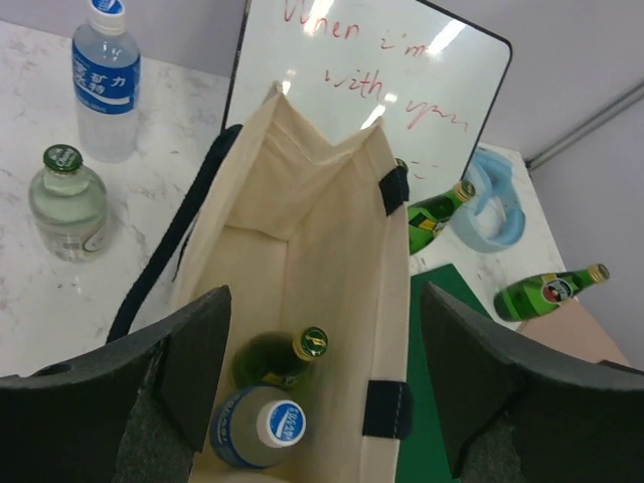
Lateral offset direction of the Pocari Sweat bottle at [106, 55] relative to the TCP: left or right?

Left.

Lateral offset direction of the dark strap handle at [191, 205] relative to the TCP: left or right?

Left.

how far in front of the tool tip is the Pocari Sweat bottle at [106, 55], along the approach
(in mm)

302 millimetres.

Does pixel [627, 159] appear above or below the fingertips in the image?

Above.

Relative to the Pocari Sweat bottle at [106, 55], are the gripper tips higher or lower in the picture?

Lower.

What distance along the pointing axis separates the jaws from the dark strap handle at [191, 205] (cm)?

15.5 centimetres.

